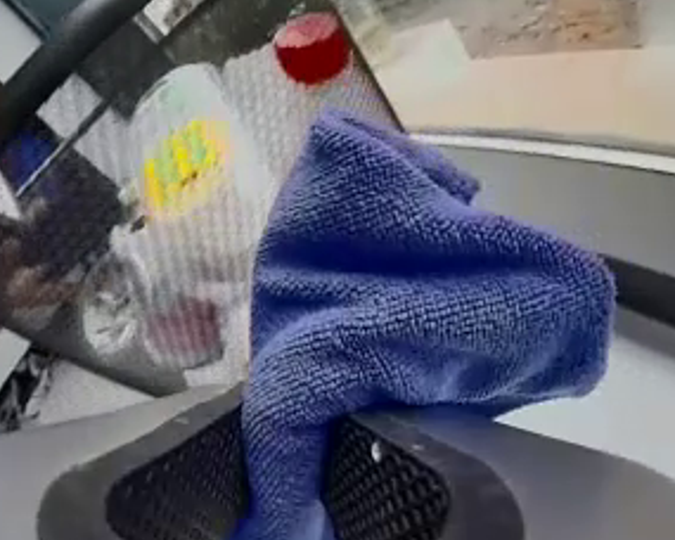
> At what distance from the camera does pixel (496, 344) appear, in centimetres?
~9.2 cm
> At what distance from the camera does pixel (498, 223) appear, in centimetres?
~9.0 cm
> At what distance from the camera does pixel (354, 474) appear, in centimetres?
~9.2 cm
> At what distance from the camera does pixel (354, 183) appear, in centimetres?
~9.2 cm
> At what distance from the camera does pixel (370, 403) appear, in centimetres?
~9.6 cm
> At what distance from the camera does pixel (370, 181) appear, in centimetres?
~9.2 cm
